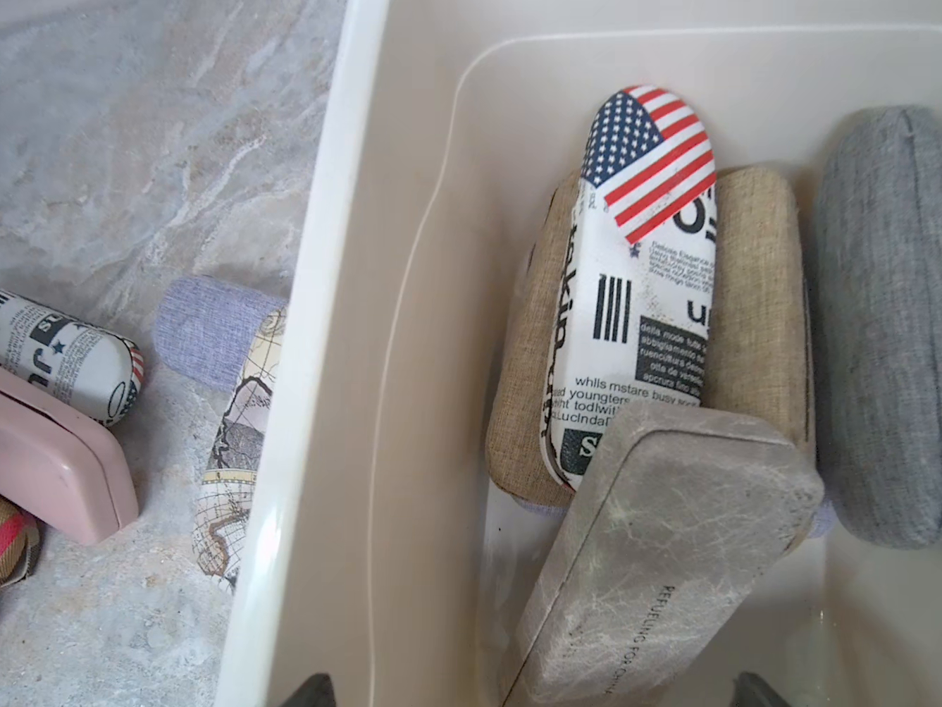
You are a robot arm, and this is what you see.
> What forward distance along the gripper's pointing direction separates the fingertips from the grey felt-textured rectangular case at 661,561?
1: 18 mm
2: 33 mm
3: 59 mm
3
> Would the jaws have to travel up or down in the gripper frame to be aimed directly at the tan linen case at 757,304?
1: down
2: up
2
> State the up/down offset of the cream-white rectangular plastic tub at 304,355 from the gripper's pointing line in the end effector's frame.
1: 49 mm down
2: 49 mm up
2
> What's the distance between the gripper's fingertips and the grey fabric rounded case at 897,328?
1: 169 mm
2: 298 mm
1
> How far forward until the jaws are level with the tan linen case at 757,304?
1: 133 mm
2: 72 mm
1
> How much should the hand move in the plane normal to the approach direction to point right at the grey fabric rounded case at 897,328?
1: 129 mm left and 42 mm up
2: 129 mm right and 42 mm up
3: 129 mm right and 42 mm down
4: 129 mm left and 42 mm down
2
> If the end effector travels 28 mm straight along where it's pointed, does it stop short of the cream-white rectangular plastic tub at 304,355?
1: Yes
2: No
1
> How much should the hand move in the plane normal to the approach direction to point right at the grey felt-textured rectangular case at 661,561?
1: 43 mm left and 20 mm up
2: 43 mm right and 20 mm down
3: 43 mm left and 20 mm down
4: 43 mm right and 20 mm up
2
